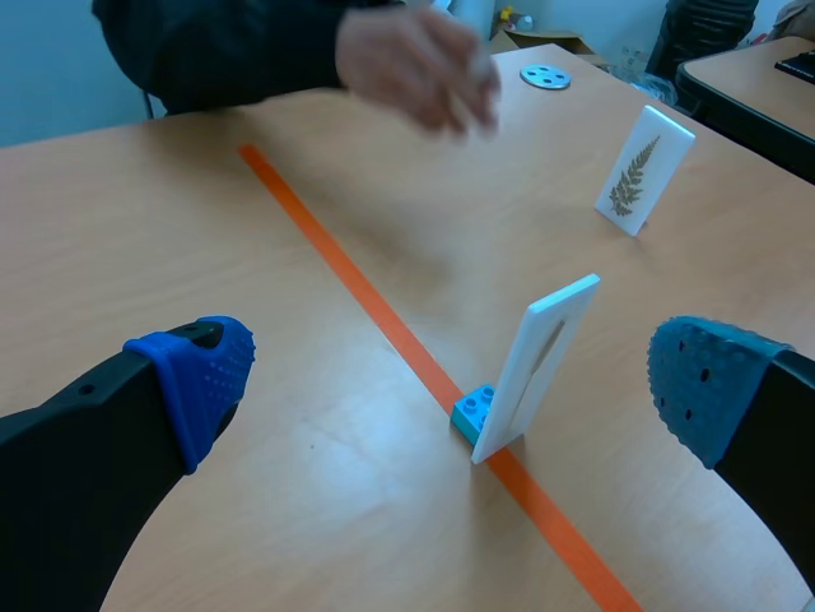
Question: What's the distance to the fern card from the camera position?
Answer: 18.8 in

Question: What's the minimum gripper opening that fits around the fern card?
Answer: 2.2 in

Question: Longest side of the fern card — how long?
Answer: 4.3 in

